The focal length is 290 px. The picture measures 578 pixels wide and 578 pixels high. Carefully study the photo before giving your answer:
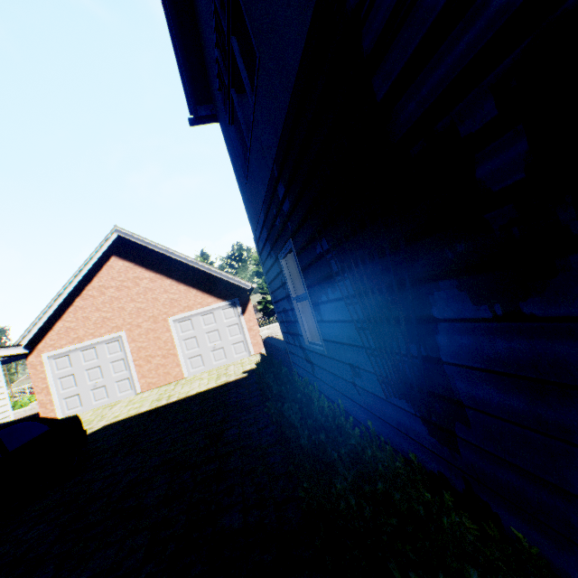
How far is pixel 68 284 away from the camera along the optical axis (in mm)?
12914

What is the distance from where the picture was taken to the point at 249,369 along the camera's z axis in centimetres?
1226

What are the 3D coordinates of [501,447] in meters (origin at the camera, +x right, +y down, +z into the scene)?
(1.02, 0.76, 1.38)

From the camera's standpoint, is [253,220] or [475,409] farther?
[253,220]

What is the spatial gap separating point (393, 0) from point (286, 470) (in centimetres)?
480

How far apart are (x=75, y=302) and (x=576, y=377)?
54.3ft

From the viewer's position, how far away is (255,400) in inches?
312

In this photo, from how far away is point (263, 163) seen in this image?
414 cm

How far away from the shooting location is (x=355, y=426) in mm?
3475

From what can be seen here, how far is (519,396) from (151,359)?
14.9 meters

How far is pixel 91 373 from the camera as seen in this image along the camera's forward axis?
1328 cm

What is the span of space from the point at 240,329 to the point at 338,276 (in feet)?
41.5

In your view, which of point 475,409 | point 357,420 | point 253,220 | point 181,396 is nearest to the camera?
point 475,409

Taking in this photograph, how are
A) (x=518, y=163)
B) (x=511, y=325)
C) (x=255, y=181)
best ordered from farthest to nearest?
1. (x=255, y=181)
2. (x=511, y=325)
3. (x=518, y=163)

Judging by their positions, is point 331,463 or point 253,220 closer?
point 331,463

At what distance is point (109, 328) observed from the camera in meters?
13.6

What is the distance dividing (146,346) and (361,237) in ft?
46.6

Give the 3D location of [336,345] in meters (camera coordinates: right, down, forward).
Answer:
(0.54, 0.64, 3.30)

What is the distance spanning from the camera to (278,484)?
151 inches

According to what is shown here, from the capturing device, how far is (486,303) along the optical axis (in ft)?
4.08

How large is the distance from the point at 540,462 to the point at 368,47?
2.09m

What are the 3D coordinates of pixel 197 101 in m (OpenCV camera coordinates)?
(-2.21, -4.52, 6.98)

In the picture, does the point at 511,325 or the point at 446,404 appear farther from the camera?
the point at 446,404
